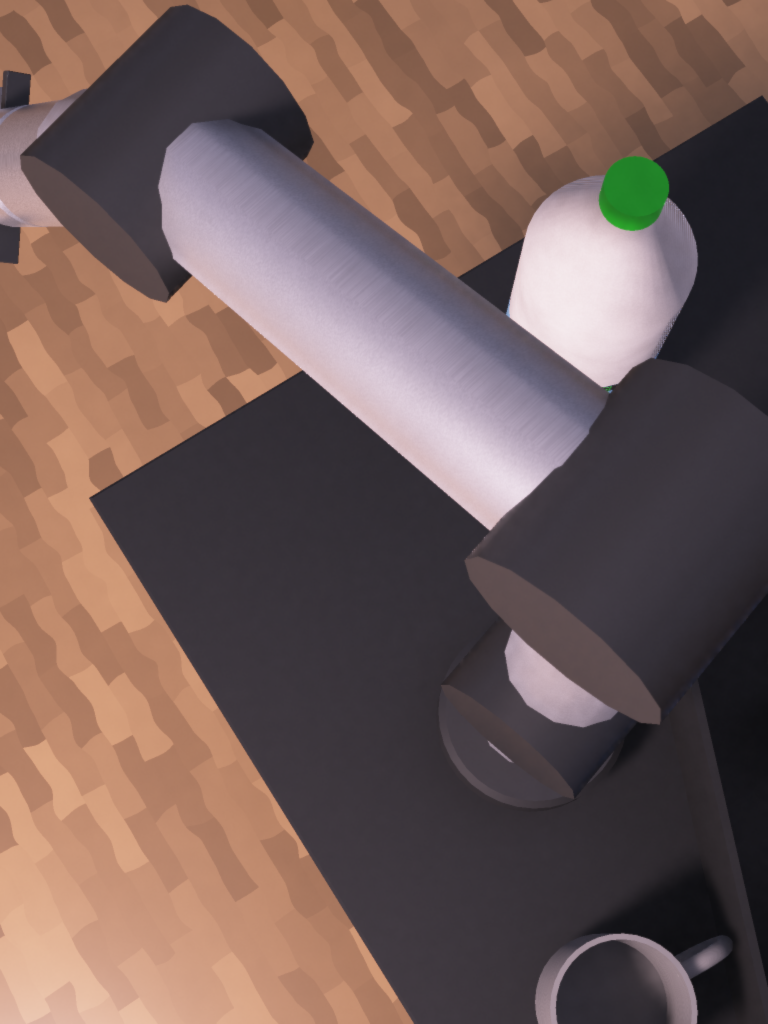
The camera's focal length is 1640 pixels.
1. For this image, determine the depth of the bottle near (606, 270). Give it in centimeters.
Around 78.4 cm.
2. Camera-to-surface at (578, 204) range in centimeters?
The camera is 78.8 cm from the surface at (578, 204).
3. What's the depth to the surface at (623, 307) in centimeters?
Looks like 80.0 cm.
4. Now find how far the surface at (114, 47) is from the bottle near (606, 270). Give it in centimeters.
Estimated: 116.5 cm.
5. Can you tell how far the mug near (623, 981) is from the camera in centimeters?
95.7 cm or so.
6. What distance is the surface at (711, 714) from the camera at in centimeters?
Estimated at 99.8 cm.
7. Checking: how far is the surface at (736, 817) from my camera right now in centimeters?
The camera is 98.3 cm from the surface at (736, 817).
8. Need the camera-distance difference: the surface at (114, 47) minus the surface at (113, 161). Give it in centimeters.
The surface at (114, 47) sits 114.5 cm further back.
